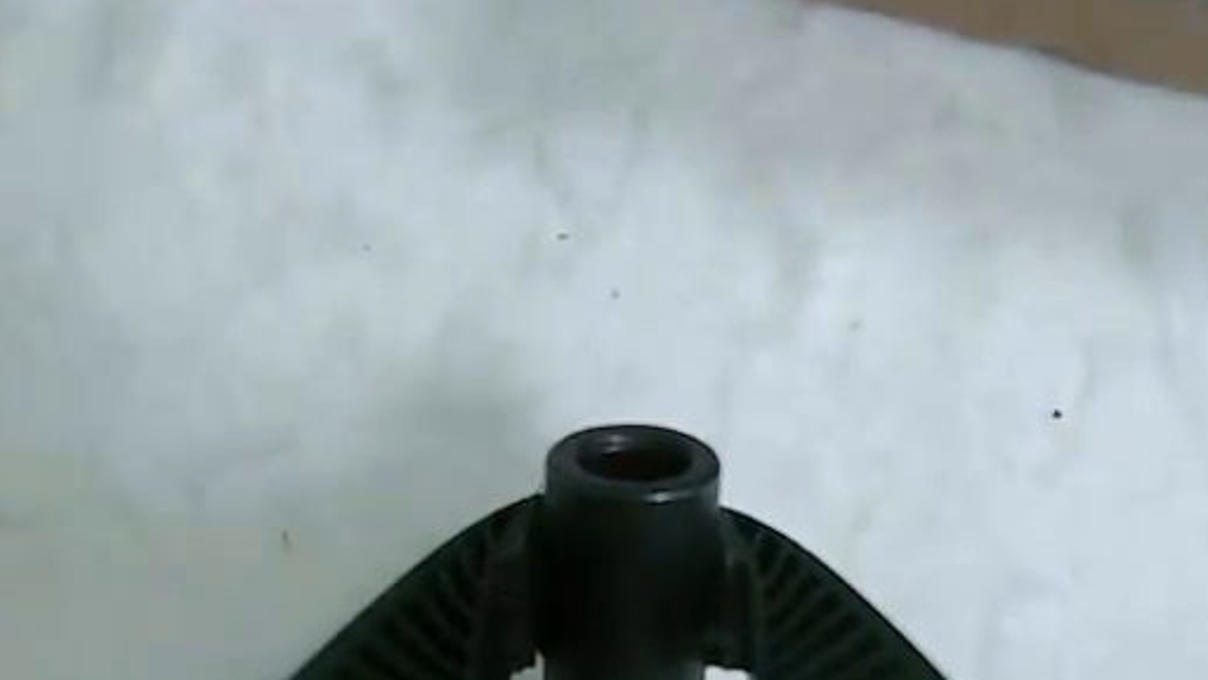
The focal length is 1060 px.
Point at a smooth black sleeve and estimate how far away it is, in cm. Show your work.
Pixel: (633, 662)
Edge pixels: (534, 603), (751, 603)
Size in pixels = 751 - 534 = 217 px
True size ~ 2.5 cm
Depth = focal length * true size / size in pixels = 1060 * 2.5 / 217 = 12.2 cm
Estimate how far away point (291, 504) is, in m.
0.135
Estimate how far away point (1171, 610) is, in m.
0.152
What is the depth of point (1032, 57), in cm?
16.2
